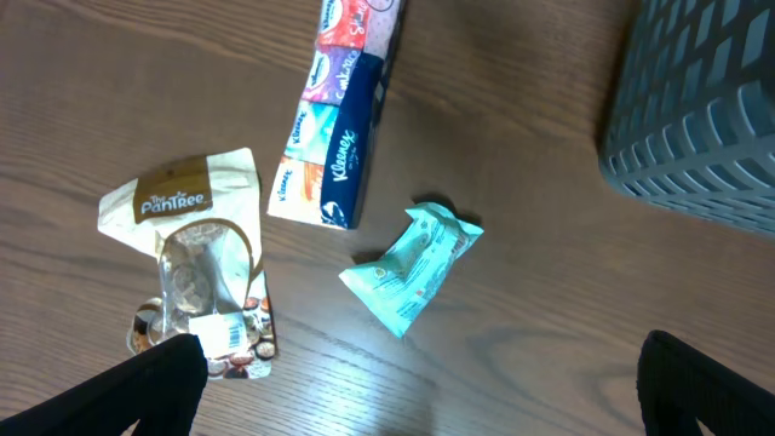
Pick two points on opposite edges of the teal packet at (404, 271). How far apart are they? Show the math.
Physical size ≈ 11.5 cm
Edges: (368, 308), (456, 220)
Size in the image = √((456 - 368)² + (308 - 220)²) = 124 px
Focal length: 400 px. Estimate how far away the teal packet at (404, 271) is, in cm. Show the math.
Depth = focal length × physical size / size in the image = 400 × 11.5 / 124 = 37.1 cm
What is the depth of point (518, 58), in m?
0.399
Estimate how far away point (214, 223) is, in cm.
37.6
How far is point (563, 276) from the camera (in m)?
0.384
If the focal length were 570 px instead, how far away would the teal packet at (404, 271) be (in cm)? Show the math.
Depth = focal length × physical size / size in the image = 570 × 11.5 / 124 = 52.9 cm
